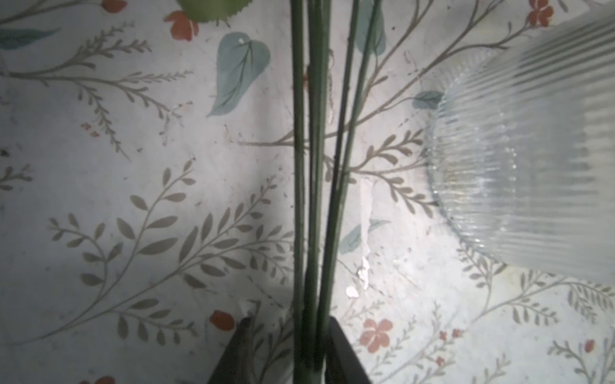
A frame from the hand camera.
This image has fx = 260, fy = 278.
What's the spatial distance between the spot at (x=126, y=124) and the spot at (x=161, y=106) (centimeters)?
1.3 cm.
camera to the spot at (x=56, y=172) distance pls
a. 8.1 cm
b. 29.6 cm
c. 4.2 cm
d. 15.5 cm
a
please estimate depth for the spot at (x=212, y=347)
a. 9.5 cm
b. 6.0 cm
a
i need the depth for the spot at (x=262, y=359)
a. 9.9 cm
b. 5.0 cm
a
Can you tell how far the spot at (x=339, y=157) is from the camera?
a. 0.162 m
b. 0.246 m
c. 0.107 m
c
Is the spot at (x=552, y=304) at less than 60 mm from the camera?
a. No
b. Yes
a
